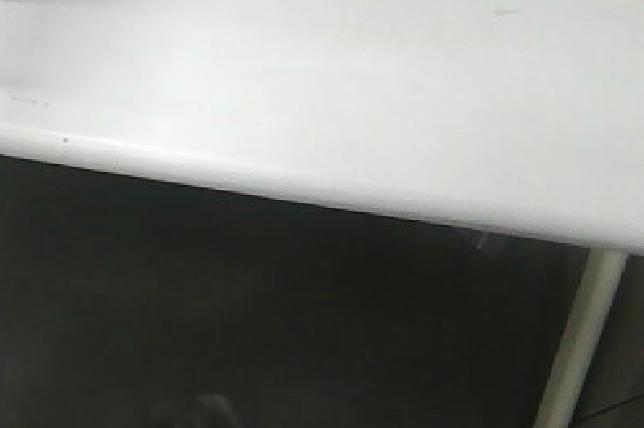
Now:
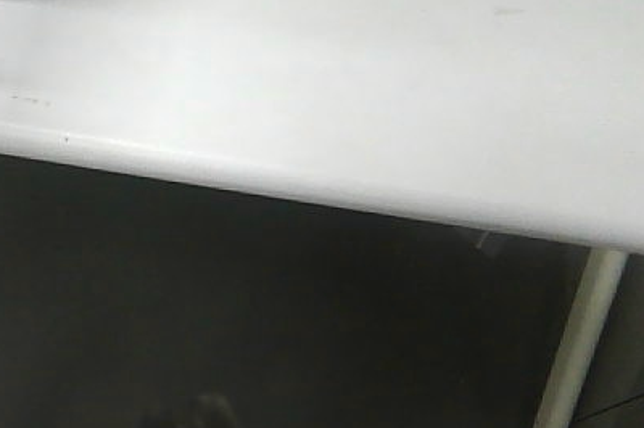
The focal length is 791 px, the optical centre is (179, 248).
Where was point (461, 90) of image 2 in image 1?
[460, 91]
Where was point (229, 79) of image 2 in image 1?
[228, 80]
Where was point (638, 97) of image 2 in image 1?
[638, 97]
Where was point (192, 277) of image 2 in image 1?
[191, 278]
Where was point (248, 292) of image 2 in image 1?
[248, 292]
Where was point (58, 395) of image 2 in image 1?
[58, 395]
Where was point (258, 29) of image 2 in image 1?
[257, 30]
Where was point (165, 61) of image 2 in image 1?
[163, 62]
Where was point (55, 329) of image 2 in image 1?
[55, 329]
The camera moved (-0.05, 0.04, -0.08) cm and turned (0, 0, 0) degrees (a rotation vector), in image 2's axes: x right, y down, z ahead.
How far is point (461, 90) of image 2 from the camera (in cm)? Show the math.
In image 1: (460, 91)
Lens distortion: small
Without the rotation = (460, 91) rotated by (0, 0, 0) degrees = (460, 91)
Parallax in x = 460 − 461 = -1 px, too small to triangulate
Depth by eye ≈ 42.0 cm
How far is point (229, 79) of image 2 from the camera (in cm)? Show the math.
In image 1: (228, 80)
Lens distortion: small
Without the rotation = (228, 80) rotated by (0, 0, 0) degrees = (228, 80)
Parallax in x = 228 − 229 = -1 px, too small to triangulate
Depth by eye ≈ 42.2 cm
